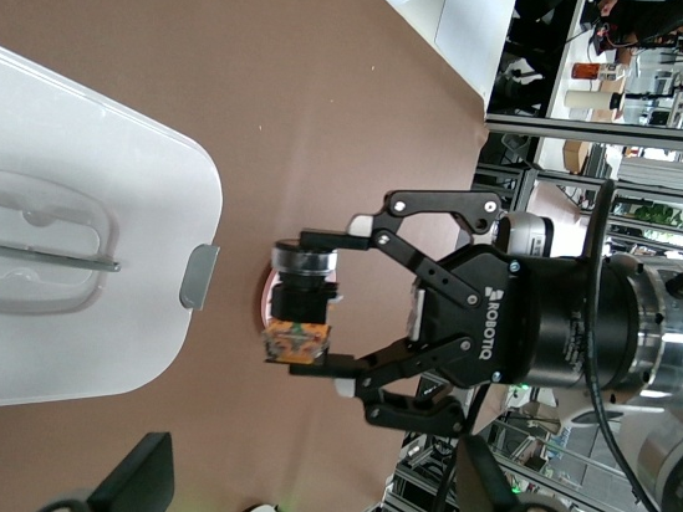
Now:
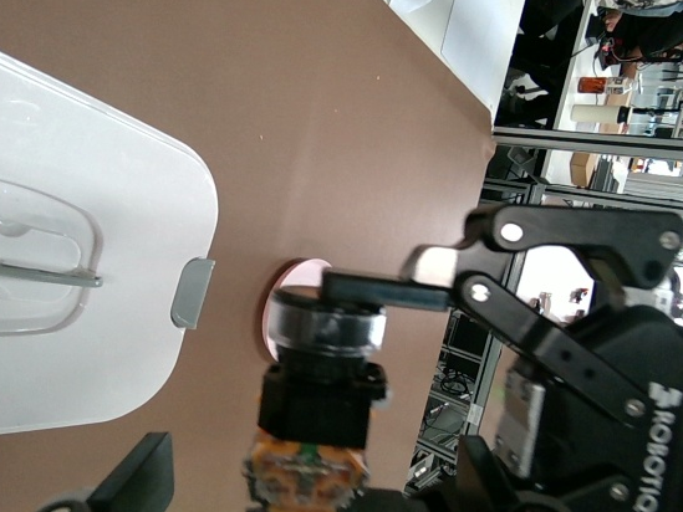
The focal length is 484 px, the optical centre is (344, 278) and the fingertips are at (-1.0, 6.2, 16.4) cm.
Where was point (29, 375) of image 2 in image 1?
[55, 351]
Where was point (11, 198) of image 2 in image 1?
[39, 191]
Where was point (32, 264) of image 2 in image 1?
[58, 250]
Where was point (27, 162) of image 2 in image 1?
[53, 158]
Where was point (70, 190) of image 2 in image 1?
[89, 184]
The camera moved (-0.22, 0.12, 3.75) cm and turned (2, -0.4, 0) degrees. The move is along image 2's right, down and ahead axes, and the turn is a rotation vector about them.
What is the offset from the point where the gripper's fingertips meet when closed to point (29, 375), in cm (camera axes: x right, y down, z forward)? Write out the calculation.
Match in image 1: (55, 351)
Lens distortion: small
With the camera's turn undone = (55, 351) rotated by (-2, 0.4, 0) degrees = (58, 368)
Shift in x = 58 - 29 = 29 px
Pixels from centre = 58 - 344 = -286 px
Depth = (focal length * move right - pixels from centre * move ahead) / shift = (484 * (-0.22) - (-286) * 3.75) / 29 = (-106.48 - (-1072.5)) / 29 = 966.02 / 29 = 33.3 cm
Right of the camera ≈ -22.0 cm
Down from the camera ≈ 6.8 cm
From the fingertips = (right, down, depth) - fingertips = (-22.0, 6.8, 33.3) - (-1.0, 6.2, 16.4) = (-21.0, 0.6, 16.9) cm
Is that point where the fingertips would close? no
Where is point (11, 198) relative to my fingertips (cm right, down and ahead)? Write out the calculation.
Match in image 1: (39, 191)
Lens distortion: small
With the camera's turn undone = (39, 191) rotated by (-2, 0.4, 0) degrees = (45, 209)
Shift in x = 45 - 11 = 34 px
Pixels from centre = 45 - 344 = -299 px
Depth = (focal length * move right - pixels from centre * move ahead) / shift = (484 * (-0.22) - (-299) * 3.75) / 34 = (-106.48 - (-1121.25)) / 34 = 1014.77 / 34 = 29.8 cm
Right of the camera ≈ -20.8 cm
Down from the camera ≈ -5.0 cm
From the fingertips = (right, down, depth) - fingertips = (-20.8, -5.0, 29.8) - (-1.0, 6.2, 16.4) = (-19.8, -11.2, 13.4) cm
Is that point where the fingertips would close? no
